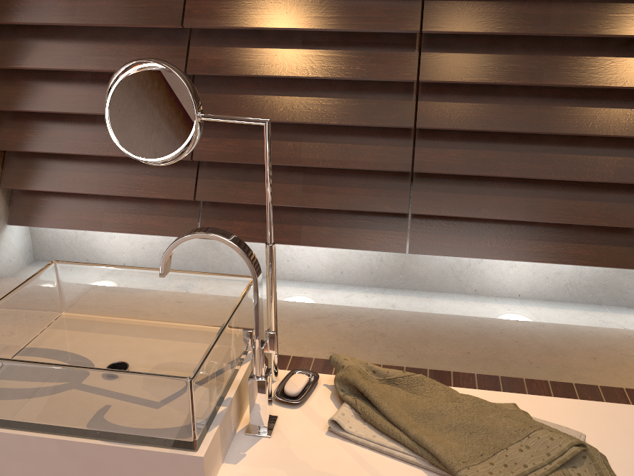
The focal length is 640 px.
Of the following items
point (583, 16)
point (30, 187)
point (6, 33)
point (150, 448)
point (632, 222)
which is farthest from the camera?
point (30, 187)

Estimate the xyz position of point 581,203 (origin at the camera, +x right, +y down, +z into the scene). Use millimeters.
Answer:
(1116, -145, 2670)

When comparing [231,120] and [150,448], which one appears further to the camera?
[231,120]

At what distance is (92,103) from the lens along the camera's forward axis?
2867 mm

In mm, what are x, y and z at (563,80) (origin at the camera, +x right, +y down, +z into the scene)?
(963, -614, 2474)

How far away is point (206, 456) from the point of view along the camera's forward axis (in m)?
0.93

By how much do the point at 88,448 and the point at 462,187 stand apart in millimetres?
2119

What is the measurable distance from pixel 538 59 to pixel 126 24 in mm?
1697

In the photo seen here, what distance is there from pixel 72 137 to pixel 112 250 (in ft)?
2.09

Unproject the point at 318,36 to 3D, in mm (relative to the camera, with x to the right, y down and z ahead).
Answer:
(5, -837, 2652)

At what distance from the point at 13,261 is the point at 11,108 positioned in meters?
0.79

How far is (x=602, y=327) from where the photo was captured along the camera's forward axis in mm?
2627

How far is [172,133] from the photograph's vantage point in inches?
43.3

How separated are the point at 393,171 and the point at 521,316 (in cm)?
87

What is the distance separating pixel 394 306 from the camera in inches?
116

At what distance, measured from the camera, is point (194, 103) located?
1065 millimetres

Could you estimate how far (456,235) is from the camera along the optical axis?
282 cm

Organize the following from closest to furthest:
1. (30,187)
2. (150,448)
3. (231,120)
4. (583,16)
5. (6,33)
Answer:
(150,448) < (231,120) < (583,16) < (6,33) < (30,187)

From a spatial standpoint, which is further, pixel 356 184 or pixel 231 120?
pixel 356 184

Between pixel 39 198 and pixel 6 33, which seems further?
pixel 39 198

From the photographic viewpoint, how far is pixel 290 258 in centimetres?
315

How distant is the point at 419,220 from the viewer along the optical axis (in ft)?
9.37

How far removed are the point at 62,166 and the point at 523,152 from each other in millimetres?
2116
